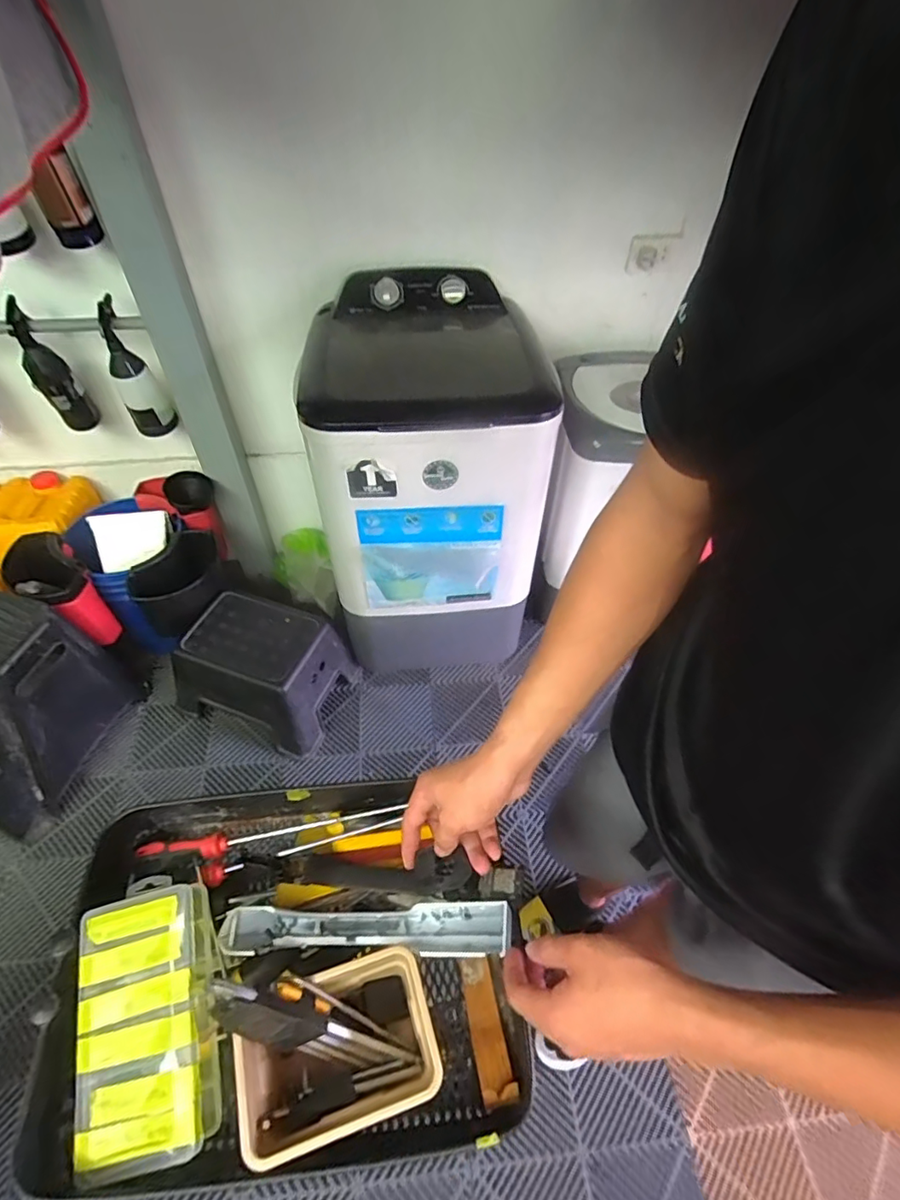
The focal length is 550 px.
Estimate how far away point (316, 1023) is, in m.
0.47
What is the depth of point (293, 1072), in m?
0.45
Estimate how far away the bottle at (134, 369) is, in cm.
129.0
